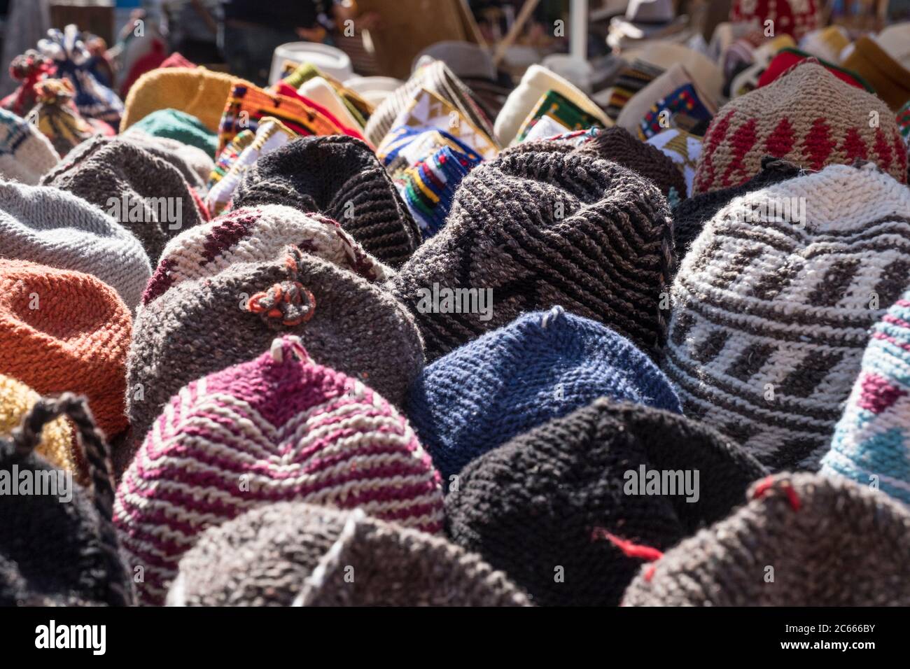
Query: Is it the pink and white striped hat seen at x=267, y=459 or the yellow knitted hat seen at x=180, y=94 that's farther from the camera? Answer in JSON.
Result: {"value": "yellow knitted hat"}
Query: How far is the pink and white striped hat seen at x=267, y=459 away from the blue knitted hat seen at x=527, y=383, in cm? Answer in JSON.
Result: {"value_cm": 23}
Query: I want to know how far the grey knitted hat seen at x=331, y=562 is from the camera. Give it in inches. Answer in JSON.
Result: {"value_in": 33}
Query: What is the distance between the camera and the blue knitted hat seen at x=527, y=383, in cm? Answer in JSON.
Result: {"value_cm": 110}
